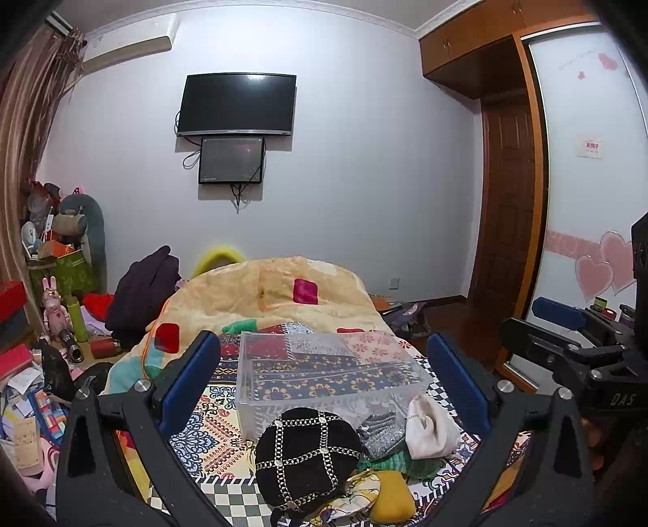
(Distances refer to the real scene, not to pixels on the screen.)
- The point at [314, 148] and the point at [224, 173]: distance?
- about 59 centimetres
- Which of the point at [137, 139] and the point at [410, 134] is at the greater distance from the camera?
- the point at [410, 134]
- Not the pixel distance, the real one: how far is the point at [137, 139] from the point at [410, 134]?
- about 197 centimetres
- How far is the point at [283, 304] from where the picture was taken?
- about 76 centimetres
